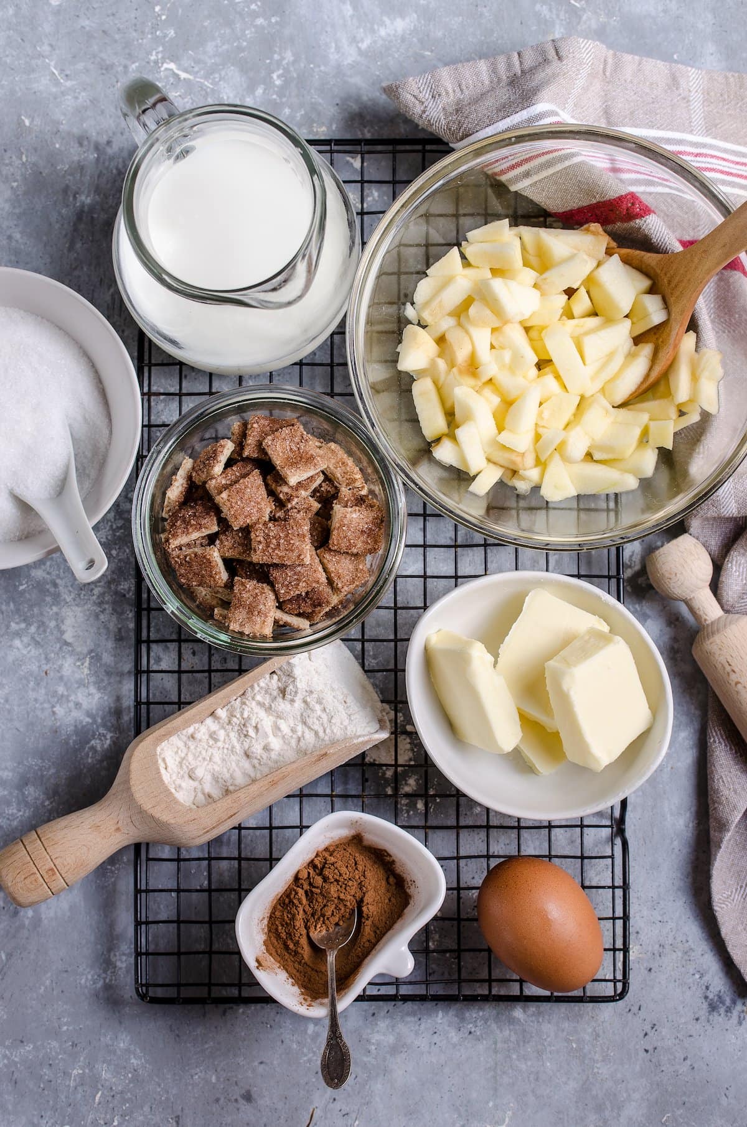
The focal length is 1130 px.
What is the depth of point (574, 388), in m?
0.46
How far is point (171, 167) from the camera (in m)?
0.44
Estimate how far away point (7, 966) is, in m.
0.53
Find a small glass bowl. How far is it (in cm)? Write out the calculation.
Location: (220, 427)
Edge pixels: (134, 497), (405, 522)
Size in the image = sqrt((405 - 134)^2 + (522 - 497)^2) = 272 px
Actual size ≈ 11.7 cm
Depth = focal length * actual size / size in the image = 1130 * 11.7 / 272 = 48.6 cm
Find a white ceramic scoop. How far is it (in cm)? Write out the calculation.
Location: (70, 525)
Edge pixels: (68, 431), (93, 579)
Size in the image = sqrt((93 - 68)^2 + (579 - 431)^2) = 150 px
Actual size ≈ 6.2 cm
Depth = focal length * actual size / size in the image = 1130 * 6.2 / 150 = 46.7 cm
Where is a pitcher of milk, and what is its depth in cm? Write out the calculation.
Location: (229, 236)
Edge pixels: (145, 80), (290, 362)
Size in the image = sqrt((290 - 145)^2 + (362 - 80)^2) = 317 px
Actual size ≈ 12.3 cm
Depth = focal length * actual size / size in the image = 1130 * 12.3 / 317 = 43.8 cm
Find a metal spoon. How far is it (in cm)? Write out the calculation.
Location: (334, 1030)
Edge pixels: (334, 1086), (355, 909)
Size in the image = sqrt((355 - 334)^2 + (1086 - 909)^2) = 178 px
Actual size ≈ 7.7 cm
Depth = focal length * actual size / size in the image = 1130 * 7.7 / 178 = 48.9 cm
